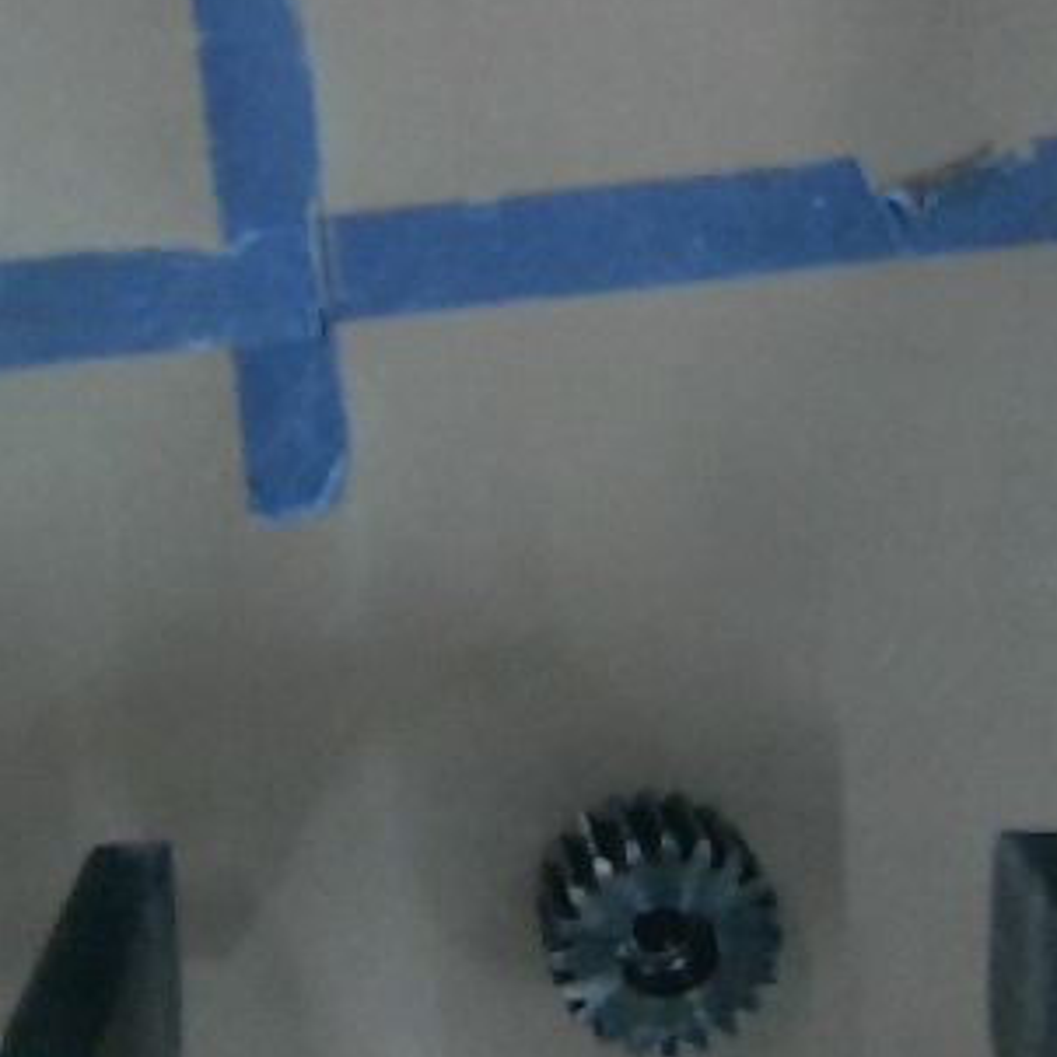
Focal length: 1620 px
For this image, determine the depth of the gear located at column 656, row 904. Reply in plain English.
Along the camera's viewing axis, the gear located at column 656, row 904 is 15.1 centimetres out.

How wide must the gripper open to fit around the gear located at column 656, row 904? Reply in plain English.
Width-wise, the gear located at column 656, row 904 comes in at 2.2 centimetres.

